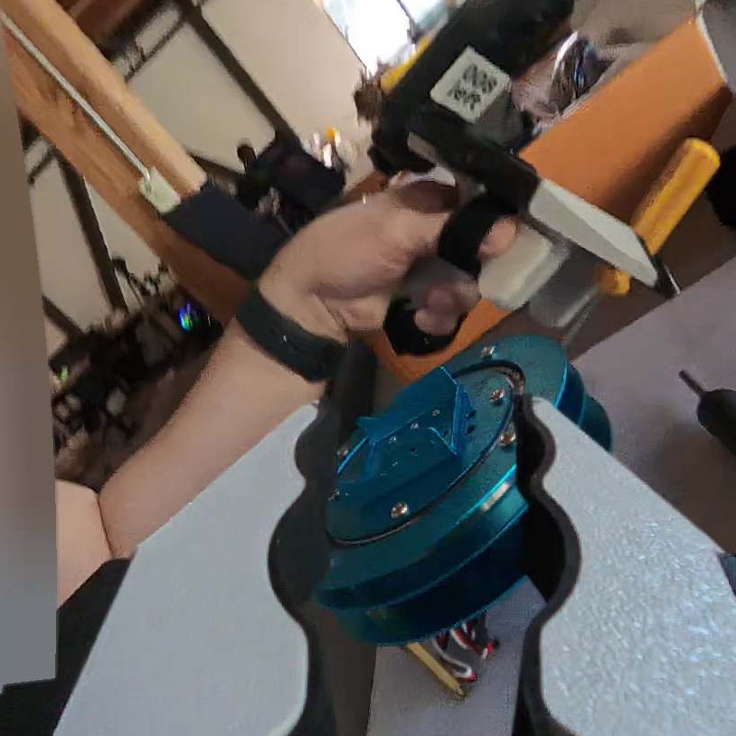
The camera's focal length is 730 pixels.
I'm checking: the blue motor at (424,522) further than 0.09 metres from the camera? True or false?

True

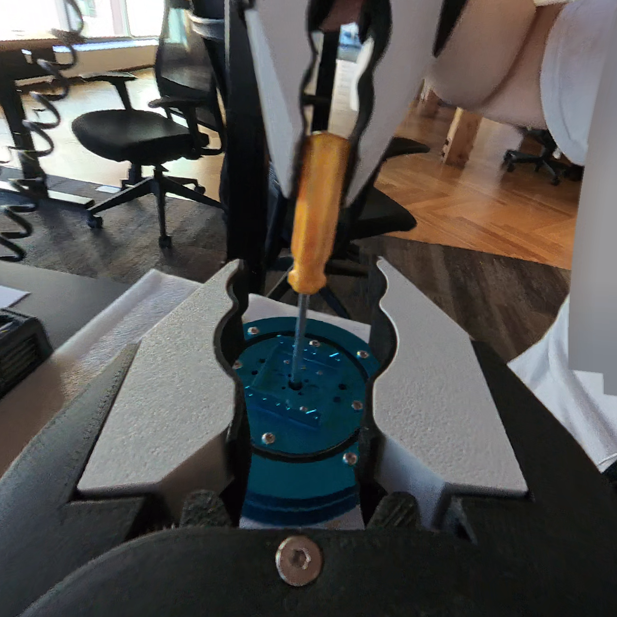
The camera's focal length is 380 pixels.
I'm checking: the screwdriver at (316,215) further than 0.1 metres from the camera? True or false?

True

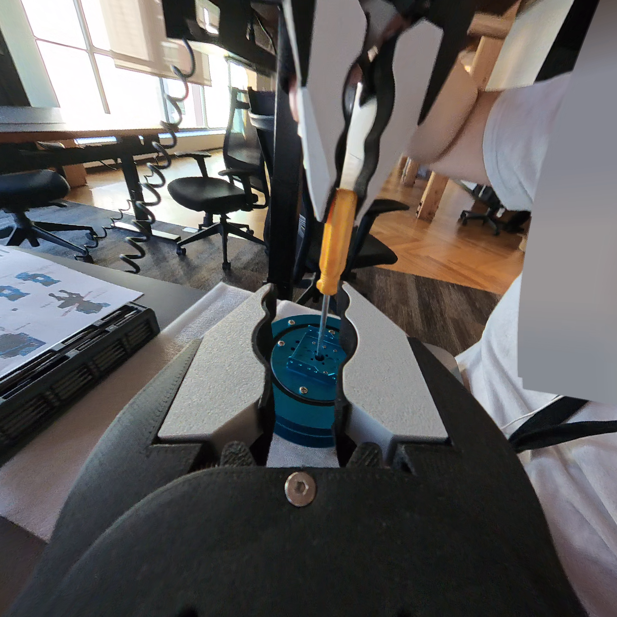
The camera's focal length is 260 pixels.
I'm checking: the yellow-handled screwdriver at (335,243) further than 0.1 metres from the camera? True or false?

True

